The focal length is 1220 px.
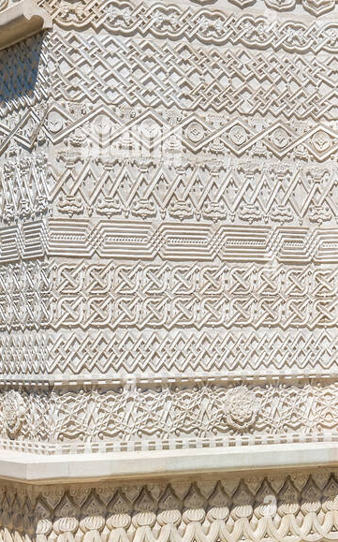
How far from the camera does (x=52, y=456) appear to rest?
490cm

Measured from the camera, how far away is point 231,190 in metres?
5.41

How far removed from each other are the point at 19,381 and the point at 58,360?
0.31 metres

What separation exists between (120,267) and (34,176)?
519 mm

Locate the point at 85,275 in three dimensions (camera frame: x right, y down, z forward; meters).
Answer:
(-0.34, 0.02, 4.98)

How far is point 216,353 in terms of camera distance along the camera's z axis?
5308mm

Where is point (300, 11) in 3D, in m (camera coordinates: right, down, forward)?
(0.61, -1.21, 5.67)

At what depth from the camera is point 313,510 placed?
18.0 ft

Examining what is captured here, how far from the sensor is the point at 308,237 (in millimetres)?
5623

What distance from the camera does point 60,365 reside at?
491cm

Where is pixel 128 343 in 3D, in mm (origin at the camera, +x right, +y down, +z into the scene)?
(-167, 296, 5073)

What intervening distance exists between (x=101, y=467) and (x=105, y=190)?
1.12m

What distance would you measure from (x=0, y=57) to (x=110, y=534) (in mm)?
2126

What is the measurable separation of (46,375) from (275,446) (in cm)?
111

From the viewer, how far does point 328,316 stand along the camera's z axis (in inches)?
222

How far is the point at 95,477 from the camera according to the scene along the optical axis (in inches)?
189

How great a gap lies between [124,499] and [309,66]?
217 centimetres

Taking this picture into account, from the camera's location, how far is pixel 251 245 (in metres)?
5.45
